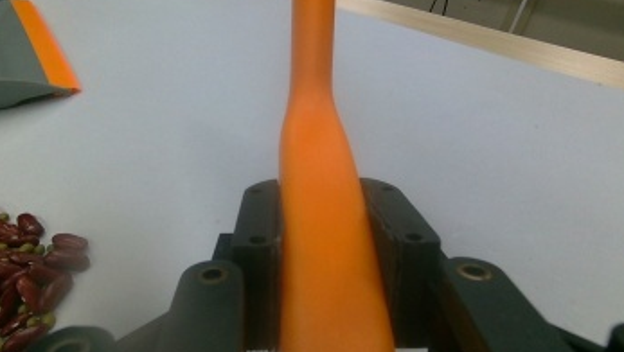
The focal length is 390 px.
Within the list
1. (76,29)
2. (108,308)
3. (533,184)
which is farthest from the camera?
(76,29)

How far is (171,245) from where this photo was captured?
16.7 centimetres

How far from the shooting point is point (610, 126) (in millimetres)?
257

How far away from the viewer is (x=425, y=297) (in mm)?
77

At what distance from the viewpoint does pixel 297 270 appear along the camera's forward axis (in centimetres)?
8.0

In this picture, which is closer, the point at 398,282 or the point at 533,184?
the point at 398,282

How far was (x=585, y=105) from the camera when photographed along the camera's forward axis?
0.898 ft

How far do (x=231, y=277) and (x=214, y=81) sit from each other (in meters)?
0.221

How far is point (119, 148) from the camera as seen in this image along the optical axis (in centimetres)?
21.0

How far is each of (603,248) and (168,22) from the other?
1.108 feet

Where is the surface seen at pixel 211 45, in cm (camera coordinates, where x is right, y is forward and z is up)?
(-7.9, 30.5, 10.2)

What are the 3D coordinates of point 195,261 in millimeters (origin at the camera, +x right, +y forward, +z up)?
(-50, 162, -36)

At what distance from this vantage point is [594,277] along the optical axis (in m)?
0.173

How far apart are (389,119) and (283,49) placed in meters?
0.112

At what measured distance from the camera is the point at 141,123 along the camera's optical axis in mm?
228

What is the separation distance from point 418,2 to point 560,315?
135.2 centimetres

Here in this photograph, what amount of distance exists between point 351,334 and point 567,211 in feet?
0.579

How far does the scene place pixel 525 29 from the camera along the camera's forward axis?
126.7 centimetres

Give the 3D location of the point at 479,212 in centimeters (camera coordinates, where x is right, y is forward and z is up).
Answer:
(8.1, 19.5, -1.8)

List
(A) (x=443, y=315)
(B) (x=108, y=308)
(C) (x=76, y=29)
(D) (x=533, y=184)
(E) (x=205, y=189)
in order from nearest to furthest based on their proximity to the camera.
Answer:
(A) (x=443, y=315) → (B) (x=108, y=308) → (E) (x=205, y=189) → (D) (x=533, y=184) → (C) (x=76, y=29)

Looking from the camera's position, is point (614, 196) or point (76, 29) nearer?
point (614, 196)

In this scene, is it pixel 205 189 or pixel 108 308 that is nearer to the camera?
pixel 108 308

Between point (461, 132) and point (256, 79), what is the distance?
0.449 ft
